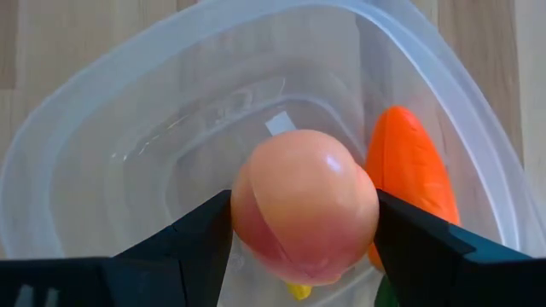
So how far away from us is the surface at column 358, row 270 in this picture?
14.0cm
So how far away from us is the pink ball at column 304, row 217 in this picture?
8.2cm
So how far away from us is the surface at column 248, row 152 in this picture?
14.2cm
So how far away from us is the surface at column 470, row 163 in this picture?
14.7cm
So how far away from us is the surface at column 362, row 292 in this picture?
14.0cm
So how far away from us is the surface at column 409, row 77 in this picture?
14.8cm
